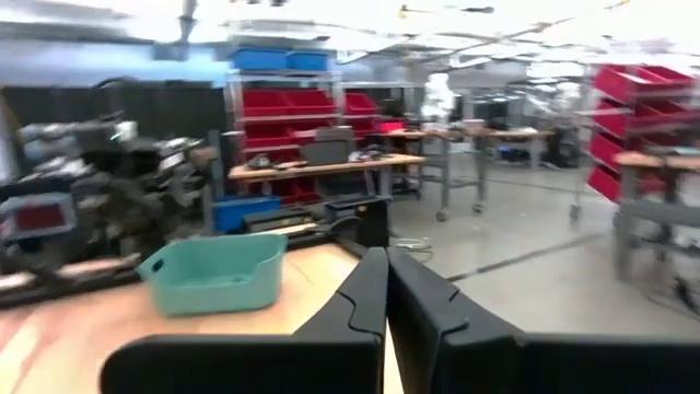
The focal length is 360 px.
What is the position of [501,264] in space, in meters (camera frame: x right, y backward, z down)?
(1.199, -2.848, 0.519)

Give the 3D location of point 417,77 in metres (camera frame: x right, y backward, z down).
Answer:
(0.993, -5.448, -1.890)

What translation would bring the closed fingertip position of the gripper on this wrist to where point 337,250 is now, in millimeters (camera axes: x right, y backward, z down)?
(-44, -666, 91)

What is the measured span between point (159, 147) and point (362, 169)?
2.862 metres

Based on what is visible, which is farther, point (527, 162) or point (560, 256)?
point (527, 162)

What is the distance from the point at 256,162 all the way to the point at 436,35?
3.507 meters

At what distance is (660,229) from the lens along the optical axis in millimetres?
2619

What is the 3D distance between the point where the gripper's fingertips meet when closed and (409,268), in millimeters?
21

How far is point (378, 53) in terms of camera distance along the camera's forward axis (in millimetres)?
5258

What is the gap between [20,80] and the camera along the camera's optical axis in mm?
3771

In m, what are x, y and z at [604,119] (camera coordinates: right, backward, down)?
(2.570, -3.585, -0.818)

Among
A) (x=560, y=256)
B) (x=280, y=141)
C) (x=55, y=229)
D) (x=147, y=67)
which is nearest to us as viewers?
(x=55, y=229)

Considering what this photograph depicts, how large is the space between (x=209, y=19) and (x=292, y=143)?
2.074 metres

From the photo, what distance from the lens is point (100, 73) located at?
13.194 feet

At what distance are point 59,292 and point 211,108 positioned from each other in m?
3.964

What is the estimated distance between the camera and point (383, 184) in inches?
145.59

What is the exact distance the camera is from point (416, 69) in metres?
5.433

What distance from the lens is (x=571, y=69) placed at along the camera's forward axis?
5.226 metres

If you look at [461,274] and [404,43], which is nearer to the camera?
[461,274]

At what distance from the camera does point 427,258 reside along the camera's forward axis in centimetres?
305.4

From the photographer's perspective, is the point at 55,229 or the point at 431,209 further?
the point at 431,209

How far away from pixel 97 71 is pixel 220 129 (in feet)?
4.899

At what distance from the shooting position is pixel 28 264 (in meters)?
0.575

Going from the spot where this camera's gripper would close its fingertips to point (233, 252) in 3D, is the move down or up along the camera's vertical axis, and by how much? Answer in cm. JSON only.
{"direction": "down", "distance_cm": 7.5}

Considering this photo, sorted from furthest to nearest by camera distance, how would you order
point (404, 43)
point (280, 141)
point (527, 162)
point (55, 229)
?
point (527, 162)
point (404, 43)
point (280, 141)
point (55, 229)

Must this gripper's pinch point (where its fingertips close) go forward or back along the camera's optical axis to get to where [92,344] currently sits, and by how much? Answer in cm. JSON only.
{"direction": "forward", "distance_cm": 35.4}

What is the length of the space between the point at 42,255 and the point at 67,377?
91.86 inches
